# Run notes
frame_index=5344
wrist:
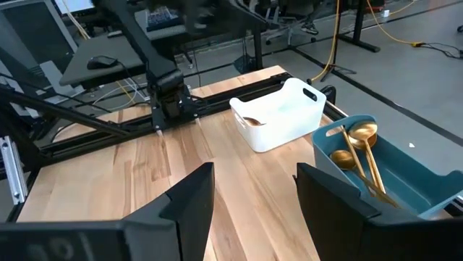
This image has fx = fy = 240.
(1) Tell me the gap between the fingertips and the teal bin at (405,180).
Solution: Around 41.8 cm to the teal bin at (405,180).
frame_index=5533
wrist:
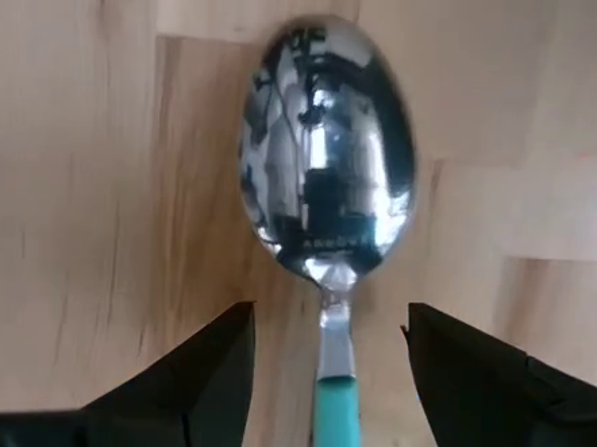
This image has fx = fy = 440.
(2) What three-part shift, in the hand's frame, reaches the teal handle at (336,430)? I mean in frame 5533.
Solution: 0.1 cm left, 2.1 cm down and 1.6 cm back, relative to the hand.
